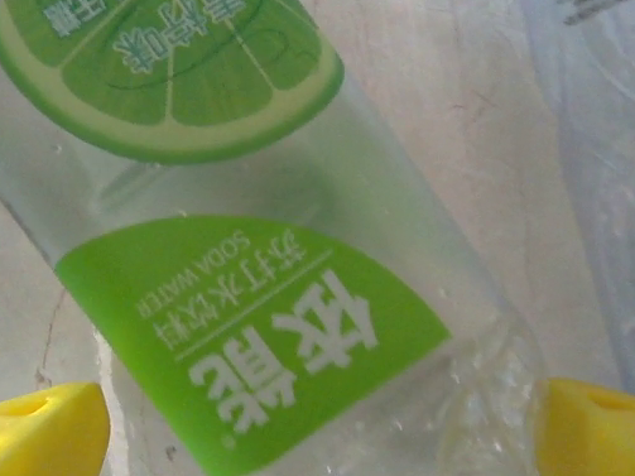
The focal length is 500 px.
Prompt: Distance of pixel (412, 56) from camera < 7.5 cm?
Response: No

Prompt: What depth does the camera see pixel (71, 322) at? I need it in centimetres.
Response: 12.2

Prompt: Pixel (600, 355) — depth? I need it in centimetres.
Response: 13.1

